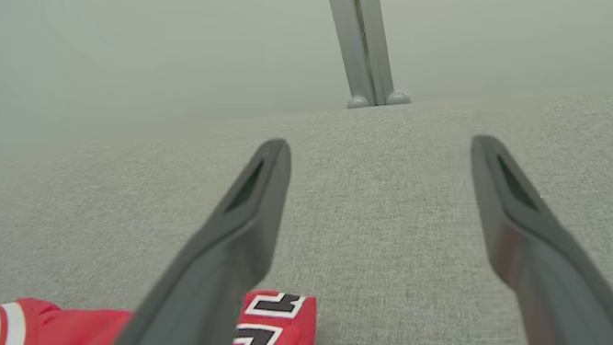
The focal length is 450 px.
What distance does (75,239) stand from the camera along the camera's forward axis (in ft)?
1.217

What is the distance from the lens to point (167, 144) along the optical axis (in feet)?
1.570

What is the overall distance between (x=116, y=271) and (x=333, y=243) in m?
0.148

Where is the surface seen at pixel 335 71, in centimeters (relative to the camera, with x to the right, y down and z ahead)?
(4.9, -16.8, 74.0)

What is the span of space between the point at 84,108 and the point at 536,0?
83.6 centimetres

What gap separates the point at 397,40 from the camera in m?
0.677

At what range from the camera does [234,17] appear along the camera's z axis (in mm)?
727

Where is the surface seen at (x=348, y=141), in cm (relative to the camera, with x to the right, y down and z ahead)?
(3.7, -2.7, 39.0)

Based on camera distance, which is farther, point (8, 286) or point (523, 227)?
point (8, 286)

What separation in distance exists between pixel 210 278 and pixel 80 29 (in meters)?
0.876

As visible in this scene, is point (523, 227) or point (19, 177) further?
point (19, 177)

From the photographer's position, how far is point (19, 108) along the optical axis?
38.13 inches

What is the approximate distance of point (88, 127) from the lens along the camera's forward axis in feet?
3.108

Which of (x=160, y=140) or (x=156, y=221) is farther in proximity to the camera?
(x=160, y=140)

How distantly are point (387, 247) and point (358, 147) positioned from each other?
121 millimetres

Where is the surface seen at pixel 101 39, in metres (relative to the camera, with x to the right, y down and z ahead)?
(-0.360, -0.237, 0.819)

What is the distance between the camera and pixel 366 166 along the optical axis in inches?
13.77

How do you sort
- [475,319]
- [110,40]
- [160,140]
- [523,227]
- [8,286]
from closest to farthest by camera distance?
[523,227] < [475,319] < [8,286] < [160,140] < [110,40]

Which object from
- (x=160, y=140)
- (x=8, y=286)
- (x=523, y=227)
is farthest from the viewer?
(x=160, y=140)

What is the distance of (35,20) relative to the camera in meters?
0.831

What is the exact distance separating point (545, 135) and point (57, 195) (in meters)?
0.424

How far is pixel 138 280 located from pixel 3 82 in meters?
0.830

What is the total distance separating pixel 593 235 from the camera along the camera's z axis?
242 mm
